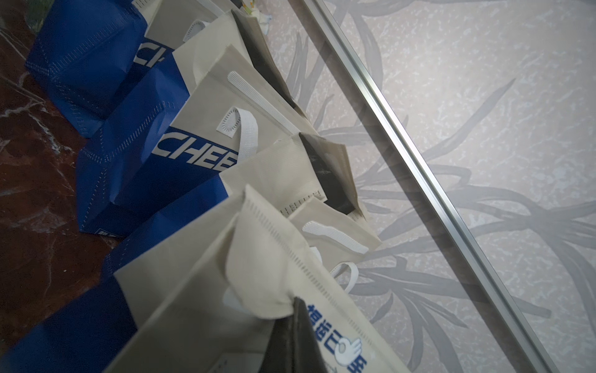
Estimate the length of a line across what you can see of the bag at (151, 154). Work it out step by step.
True span ≈ 26.4 cm
Edge pixels: (77, 206), (263, 77)
Apparent span = sqrt((263 - 77)^2 + (206 - 77)^2) = 226 px
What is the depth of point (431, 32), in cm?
40.6
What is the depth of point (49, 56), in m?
0.26
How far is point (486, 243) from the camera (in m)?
0.41
